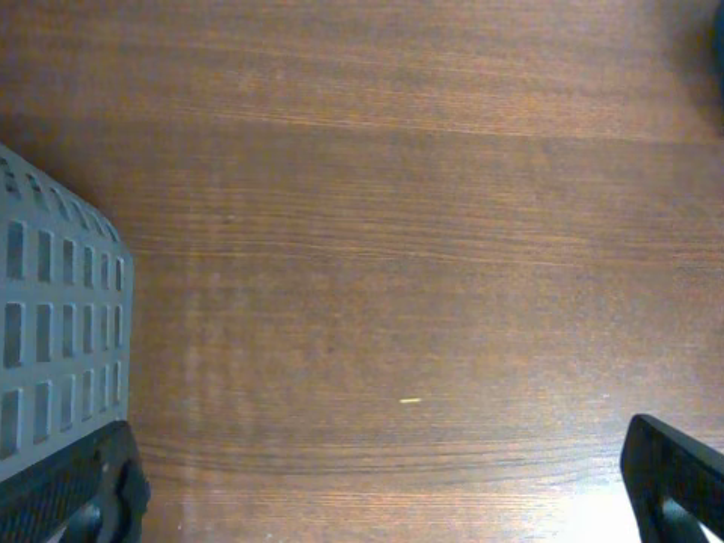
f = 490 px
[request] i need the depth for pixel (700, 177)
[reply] Its depth is about 39.2 centimeters.
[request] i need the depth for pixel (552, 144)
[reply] Its depth is about 39.4 centimeters.
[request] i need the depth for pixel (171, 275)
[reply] Its depth is about 38.1 centimeters.
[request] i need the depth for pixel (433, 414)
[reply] Its depth is about 37.1 centimeters.
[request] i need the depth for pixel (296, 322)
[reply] Its depth is about 37.8 centimeters.
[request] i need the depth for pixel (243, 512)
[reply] Its depth is about 36.3 centimeters.
